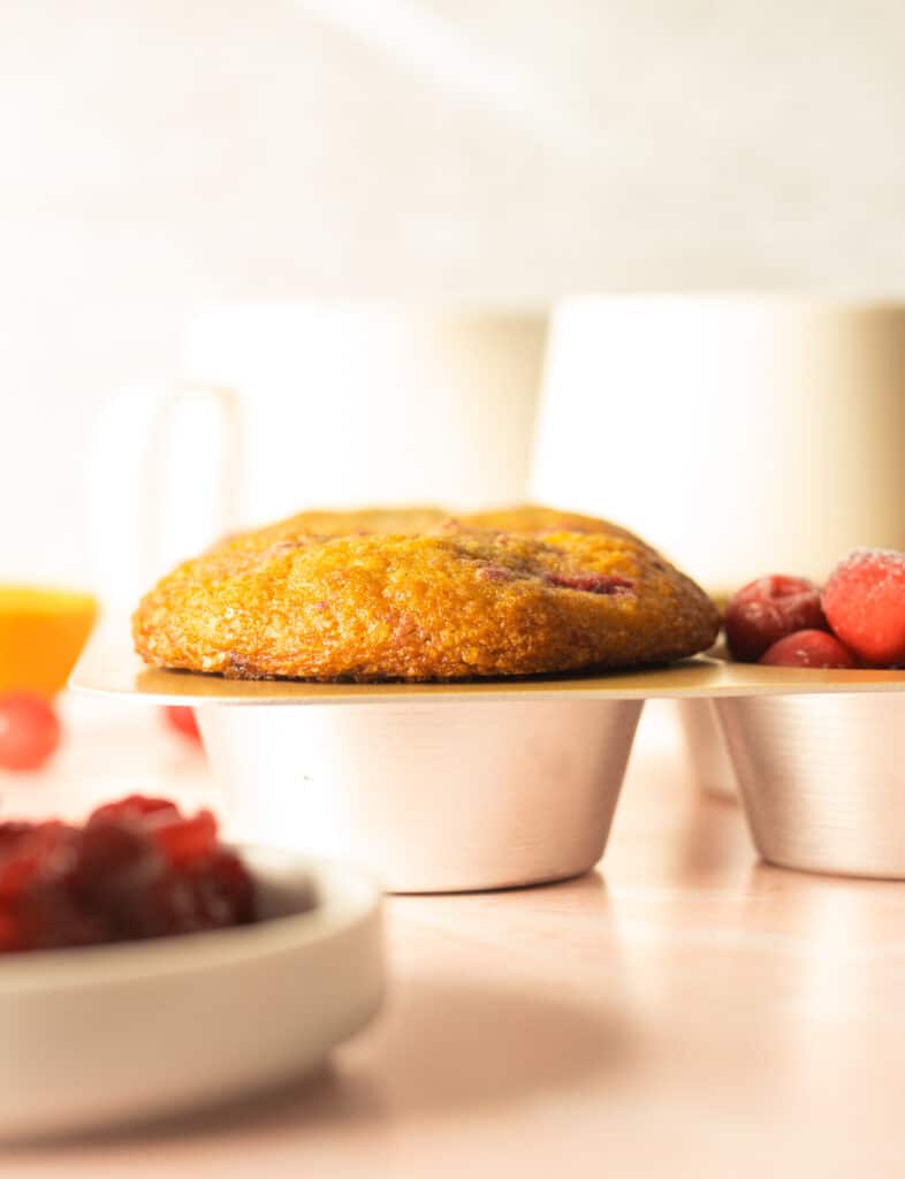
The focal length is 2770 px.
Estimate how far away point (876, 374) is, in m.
0.569
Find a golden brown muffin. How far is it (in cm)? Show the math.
Position in the image: (420, 602)
Edge pixels: (138, 611), (708, 602)
Apparent size = √((708 - 138)² + (611 - 602)²) = 570 px
Real size ≈ 8.9 cm
Depth = focal length · real size / apparent size = 2770 · 8.9 / 570 = 43.3 cm
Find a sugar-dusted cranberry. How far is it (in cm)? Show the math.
Position in the image: (770, 613)
Edge pixels: (725, 637), (818, 590)
Apparent size = √((818 - 725)² + (637 - 590)²) = 104 px
Real size ≈ 1.7 cm
Depth = focal length · real size / apparent size = 2770 · 1.7 / 104 = 45.3 cm
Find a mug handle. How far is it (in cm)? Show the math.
Position in the image: (160, 482)
Edge pixels: (113, 609), (196, 383)
Apparent size = √((196 - 113)² + (609 - 383)²) = 241 px
Real size ≈ 5.4 cm
Depth = focal length · real size / apparent size = 2770 · 5.4 / 241 = 62.1 cm
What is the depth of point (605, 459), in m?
0.592
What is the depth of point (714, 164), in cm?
90.1
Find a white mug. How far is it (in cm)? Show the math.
Position in the image: (309, 427)
Edge pixels: (90, 487), (542, 359)
Apparent size = √((542 - 90)² + (487 - 359)²) = 470 px
Real size ≈ 11.5 cm
Depth = focal length · real size / apparent size = 2770 · 11.5 / 470 = 67.8 cm
